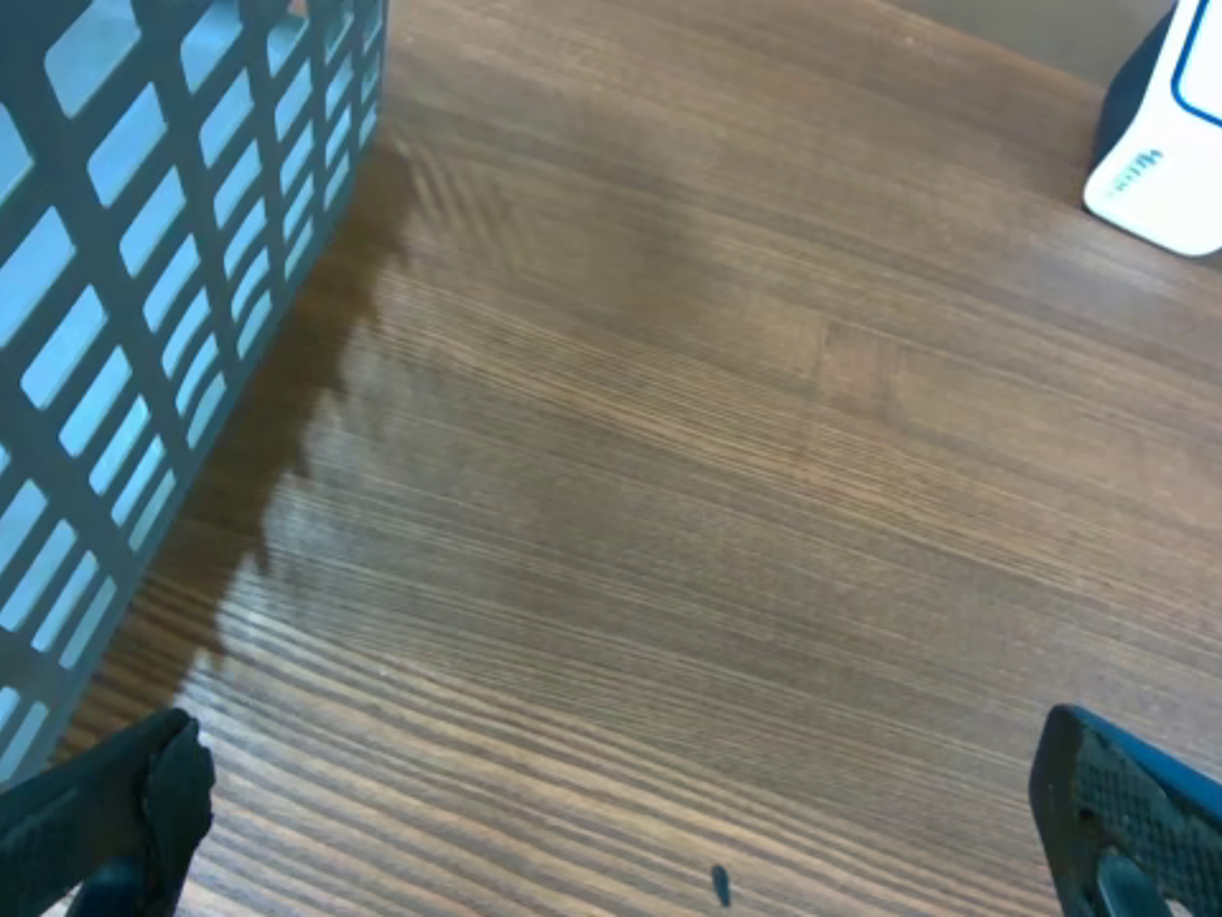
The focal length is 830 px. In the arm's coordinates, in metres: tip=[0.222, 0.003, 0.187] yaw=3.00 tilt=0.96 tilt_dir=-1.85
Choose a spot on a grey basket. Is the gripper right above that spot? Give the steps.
Grey basket: at (80, 156)
Where the gripper would land: (493, 843)
Error right in the picture: about -0.095 m
Error up in the picture: about 0.103 m
Picture right, in the arm's axes = (cos(yaw), sin(yaw)) = (cos(3.00), sin(3.00)) = (-0.990, 0.141)
Picture up, in the arm's axes = (-sin(yaw), cos(yaw)) = (-0.141, -0.990)
Move = error right * picture right + error up * picture up = -0.095 * (-0.990, 0.141) + 0.103 * (-0.141, -0.990) = (0.080, -0.115) m
New position = tip + move = (0.222, 0.003) + (0.080, -0.115) = (0.302, -0.112) m
Length of the move = sqrt(0.080^2 + (-0.115)^2) = 0.140 m
Lined up (within 0.02 m)? 0.140 >= 0.02, so no
